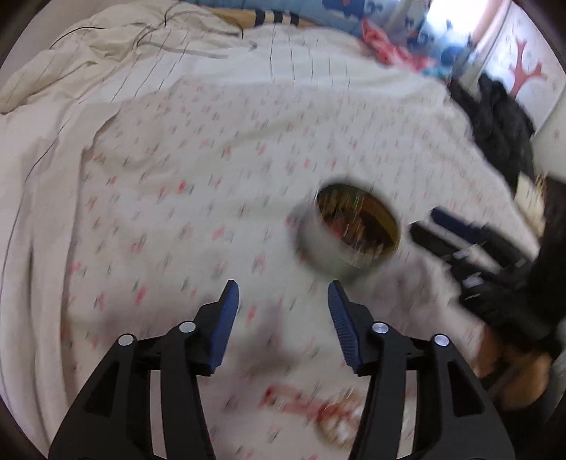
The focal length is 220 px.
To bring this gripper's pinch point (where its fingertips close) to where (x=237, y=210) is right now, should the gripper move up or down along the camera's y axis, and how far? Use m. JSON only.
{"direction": "up", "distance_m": 0.054}

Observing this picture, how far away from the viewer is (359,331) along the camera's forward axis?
0.255 feet

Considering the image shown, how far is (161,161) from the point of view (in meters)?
0.225

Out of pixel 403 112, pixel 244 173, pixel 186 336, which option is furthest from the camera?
pixel 403 112

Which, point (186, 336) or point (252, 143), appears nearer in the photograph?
point (186, 336)

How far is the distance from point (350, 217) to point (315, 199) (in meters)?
0.051

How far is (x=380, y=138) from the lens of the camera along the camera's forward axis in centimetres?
34.3

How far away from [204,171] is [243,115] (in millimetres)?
118

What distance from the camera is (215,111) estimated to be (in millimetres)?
281

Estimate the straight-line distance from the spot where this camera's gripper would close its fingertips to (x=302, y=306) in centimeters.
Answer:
5.7

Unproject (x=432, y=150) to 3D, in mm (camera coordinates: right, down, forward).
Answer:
(333, -177, 372)

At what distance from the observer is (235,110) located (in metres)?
0.287

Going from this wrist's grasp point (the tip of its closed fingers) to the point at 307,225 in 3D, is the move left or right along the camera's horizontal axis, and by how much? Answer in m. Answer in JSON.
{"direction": "right", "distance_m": 0.023}

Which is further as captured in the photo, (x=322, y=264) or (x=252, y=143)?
(x=252, y=143)

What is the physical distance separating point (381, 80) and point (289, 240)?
0.624 metres

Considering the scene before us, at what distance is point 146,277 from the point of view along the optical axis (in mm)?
153

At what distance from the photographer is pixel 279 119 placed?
28.9 centimetres

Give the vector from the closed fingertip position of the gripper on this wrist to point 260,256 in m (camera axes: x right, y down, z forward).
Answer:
(-0.018, -0.012, 0.058)

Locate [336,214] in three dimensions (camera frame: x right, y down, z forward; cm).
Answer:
(5.6, -1.7, 21.7)

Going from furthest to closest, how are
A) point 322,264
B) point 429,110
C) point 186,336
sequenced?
point 429,110 > point 322,264 > point 186,336

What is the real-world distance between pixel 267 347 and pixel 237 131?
9.98 inches

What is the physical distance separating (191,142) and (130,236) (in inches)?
5.73

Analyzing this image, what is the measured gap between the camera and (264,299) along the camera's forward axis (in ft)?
0.563

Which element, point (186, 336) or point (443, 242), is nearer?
point (186, 336)

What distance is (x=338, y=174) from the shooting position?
0.273 metres

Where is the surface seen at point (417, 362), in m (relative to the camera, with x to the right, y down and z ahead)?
(0.052, 0.050, 0.060)

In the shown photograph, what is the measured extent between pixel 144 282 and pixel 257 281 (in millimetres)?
97
